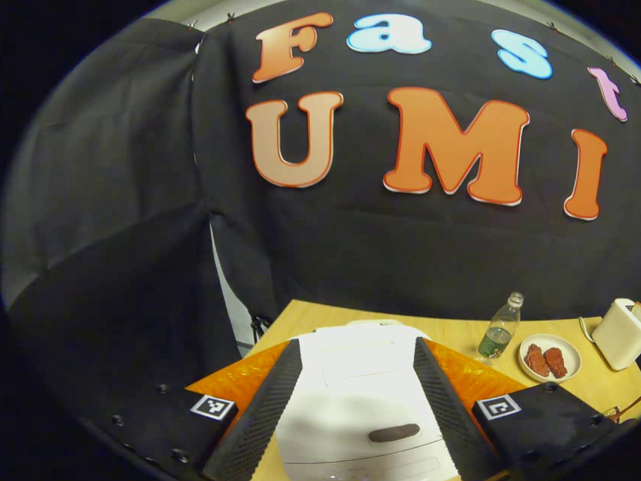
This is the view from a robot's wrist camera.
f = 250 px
The spot at pixel (188, 301) appears at a camera distance of 29.3 in.
The estimated depth of the spot at pixel (253, 149) from the camera is 26.5 in.
The real-world distance between the spot at pixel (492, 150) and the spot at pixel (188, 301) is approximately 41.2 in.
From the camera's viewpoint, the closer of the spot at pixel (175, 378) and the spot at pixel (492, 150) is the spot at pixel (492, 150).
Taking depth into account, the spot at pixel (232, 85) and the spot at pixel (253, 149) are 11.7 in apart.
The spot at pixel (232, 85) lies at roughly 24.4 in from the camera.
